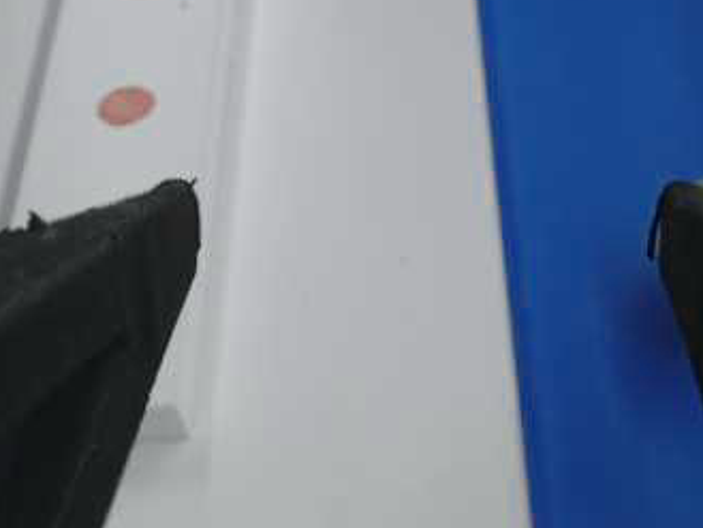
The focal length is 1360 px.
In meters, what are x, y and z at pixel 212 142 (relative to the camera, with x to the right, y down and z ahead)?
(-0.042, -0.037, 0.414)

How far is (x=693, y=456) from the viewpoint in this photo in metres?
0.350

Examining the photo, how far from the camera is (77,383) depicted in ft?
0.470

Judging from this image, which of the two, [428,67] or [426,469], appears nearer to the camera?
[426,469]

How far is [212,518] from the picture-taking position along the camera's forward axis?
0.355 meters

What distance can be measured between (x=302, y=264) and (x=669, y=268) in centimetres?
25.0

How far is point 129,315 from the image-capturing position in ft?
0.476

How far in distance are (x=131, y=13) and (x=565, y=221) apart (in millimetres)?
163

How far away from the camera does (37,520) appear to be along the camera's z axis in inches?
5.23

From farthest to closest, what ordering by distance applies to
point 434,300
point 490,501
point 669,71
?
point 669,71 > point 434,300 > point 490,501

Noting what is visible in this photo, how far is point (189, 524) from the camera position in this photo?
0.354 metres

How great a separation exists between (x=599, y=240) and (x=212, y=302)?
0.114 m

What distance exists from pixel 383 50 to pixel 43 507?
33.8cm

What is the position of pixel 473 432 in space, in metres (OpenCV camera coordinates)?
(0.032, 0.044, 0.360)

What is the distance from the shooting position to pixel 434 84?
1.453 feet

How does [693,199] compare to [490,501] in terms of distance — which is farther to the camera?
[490,501]

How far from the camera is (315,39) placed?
0.463 m

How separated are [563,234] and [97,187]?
0.455ft

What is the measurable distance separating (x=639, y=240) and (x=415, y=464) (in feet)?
0.319

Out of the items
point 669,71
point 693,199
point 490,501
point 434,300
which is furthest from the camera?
point 669,71

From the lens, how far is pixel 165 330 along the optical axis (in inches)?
6.24

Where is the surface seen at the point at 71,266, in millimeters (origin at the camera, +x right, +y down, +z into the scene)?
(-26, 0, 128)

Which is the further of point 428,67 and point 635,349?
point 428,67
